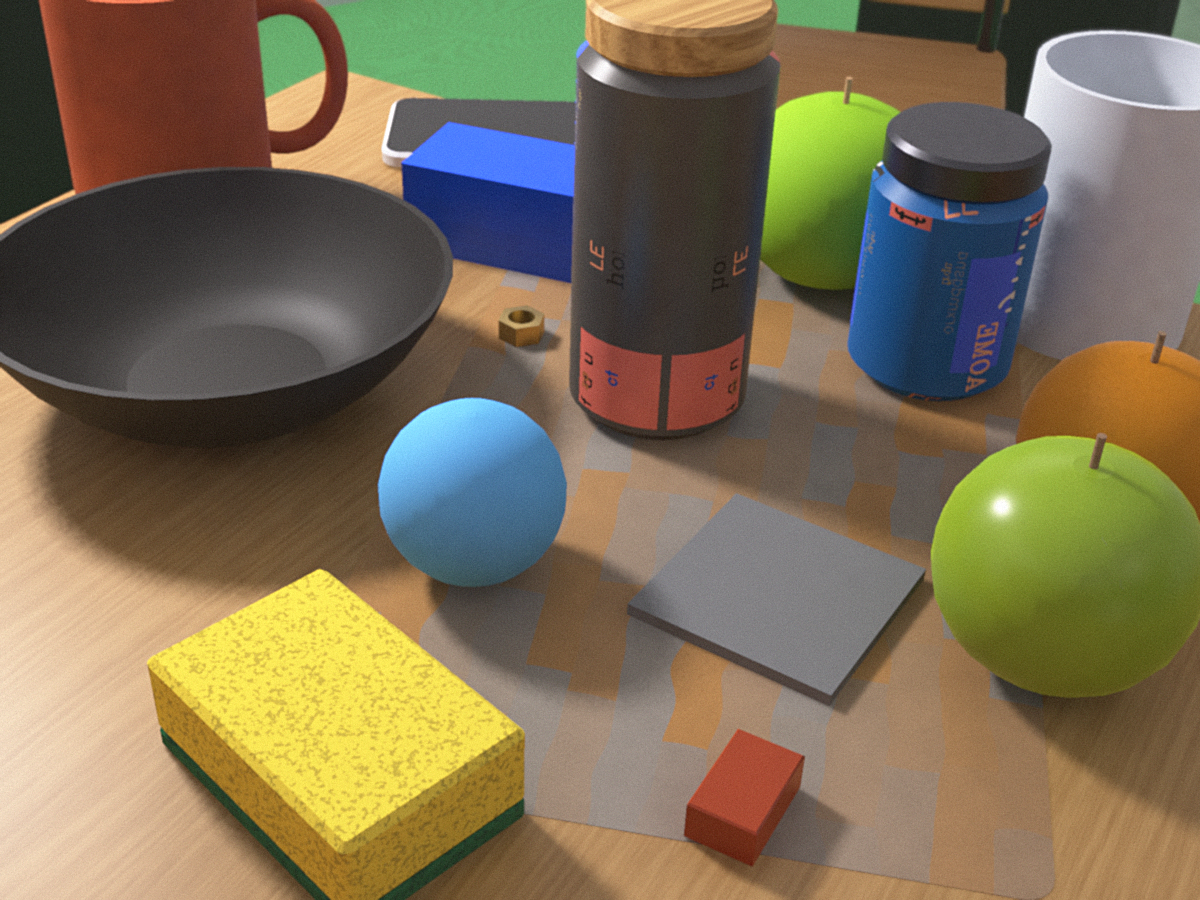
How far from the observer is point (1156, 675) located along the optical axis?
1.445 feet

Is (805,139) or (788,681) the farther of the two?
(805,139)

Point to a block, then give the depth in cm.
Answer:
(744, 797), 38.0 cm

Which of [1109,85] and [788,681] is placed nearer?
[788,681]

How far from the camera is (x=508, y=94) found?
10.465 ft

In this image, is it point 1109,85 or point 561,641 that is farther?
point 1109,85

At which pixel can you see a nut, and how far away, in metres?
(521,326), 0.574 metres

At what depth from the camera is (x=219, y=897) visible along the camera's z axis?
1.200 ft

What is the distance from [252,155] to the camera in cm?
63.7

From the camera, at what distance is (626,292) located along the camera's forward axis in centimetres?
49.3

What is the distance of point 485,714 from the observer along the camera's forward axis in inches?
14.76

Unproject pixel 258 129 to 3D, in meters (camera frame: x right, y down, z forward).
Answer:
(-0.145, -0.136, 0.637)

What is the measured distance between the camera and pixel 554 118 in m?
0.739

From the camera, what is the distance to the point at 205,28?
59.1 centimetres

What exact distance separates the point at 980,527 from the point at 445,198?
0.978ft

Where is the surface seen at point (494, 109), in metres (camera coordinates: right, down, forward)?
(-0.052, -0.169, 0.745)

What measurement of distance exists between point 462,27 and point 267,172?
3.056 metres

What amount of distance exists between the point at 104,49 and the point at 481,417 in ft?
0.855

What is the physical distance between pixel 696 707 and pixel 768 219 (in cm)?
23.5
